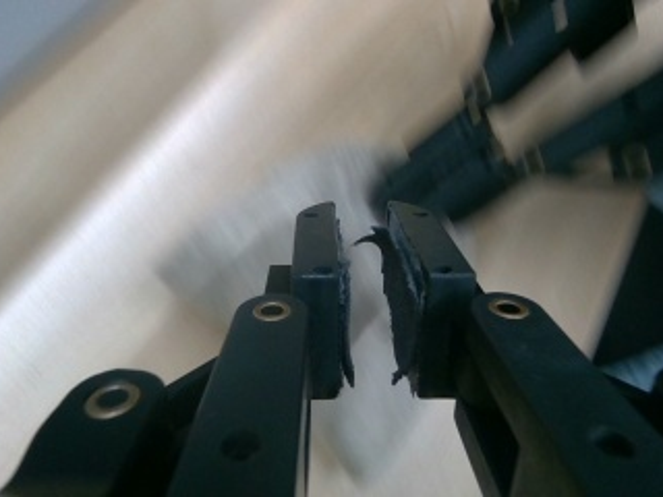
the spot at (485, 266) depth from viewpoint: 17.1 cm
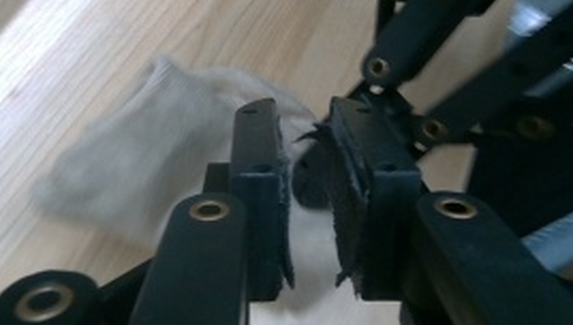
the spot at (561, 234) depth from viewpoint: 27.7 cm
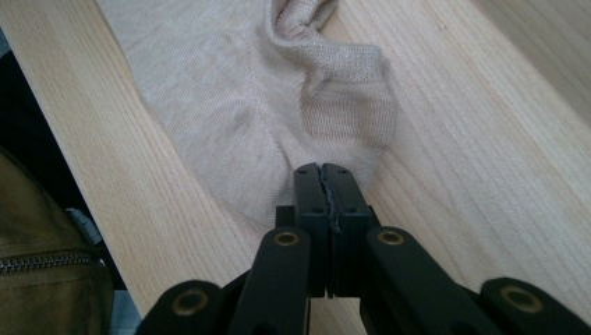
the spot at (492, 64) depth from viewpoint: 11.3 cm
